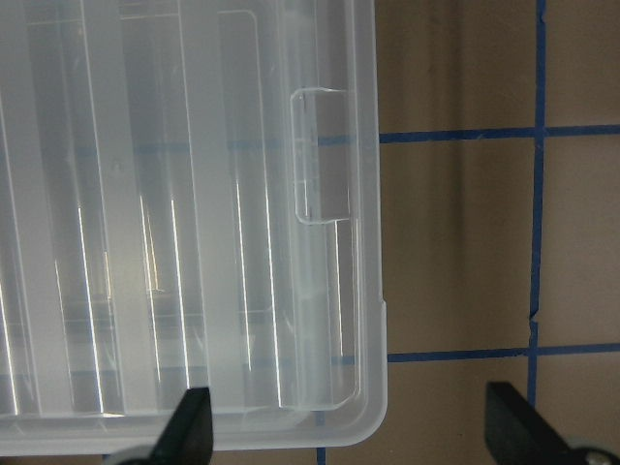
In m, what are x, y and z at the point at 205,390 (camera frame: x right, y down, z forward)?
(-0.033, 0.050, 0.142)

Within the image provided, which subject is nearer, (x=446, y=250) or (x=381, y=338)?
(x=381, y=338)

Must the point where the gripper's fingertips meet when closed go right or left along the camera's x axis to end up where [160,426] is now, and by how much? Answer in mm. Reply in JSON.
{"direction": "left", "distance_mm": 132}

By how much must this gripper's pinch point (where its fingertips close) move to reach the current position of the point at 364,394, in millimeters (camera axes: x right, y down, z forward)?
(25, 57, 158)

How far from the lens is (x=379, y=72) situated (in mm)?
458

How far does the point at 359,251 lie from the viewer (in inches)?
12.33

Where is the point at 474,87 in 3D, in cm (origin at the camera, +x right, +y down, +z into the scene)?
(16.6, -14.8, 46.1)

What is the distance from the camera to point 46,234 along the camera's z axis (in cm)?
38.0

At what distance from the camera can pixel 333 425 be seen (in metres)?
0.323

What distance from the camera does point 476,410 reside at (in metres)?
0.511

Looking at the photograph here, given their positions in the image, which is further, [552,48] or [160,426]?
[552,48]

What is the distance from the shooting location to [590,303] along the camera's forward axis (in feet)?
1.624

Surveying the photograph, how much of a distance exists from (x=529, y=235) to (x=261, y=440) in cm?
34.5

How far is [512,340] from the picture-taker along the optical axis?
0.500 m

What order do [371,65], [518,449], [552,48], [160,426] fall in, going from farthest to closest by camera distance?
1. [552,48]
2. [160,426]
3. [371,65]
4. [518,449]

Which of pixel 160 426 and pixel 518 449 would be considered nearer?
pixel 518 449

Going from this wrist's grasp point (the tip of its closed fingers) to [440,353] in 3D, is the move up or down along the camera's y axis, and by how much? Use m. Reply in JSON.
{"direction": "down", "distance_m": 0.076}

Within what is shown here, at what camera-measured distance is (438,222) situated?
0.480 metres

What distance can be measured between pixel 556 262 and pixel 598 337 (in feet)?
0.334

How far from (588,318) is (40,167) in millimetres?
569

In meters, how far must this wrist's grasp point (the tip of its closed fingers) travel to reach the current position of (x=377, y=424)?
0.175

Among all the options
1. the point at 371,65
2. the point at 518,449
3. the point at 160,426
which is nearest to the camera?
the point at 518,449

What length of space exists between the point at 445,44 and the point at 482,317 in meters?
0.292

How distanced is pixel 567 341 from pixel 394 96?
0.331 m

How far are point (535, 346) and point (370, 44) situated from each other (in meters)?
0.389

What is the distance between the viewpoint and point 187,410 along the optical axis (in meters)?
0.129

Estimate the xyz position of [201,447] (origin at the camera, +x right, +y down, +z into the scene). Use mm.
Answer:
(-33, 63, 133)
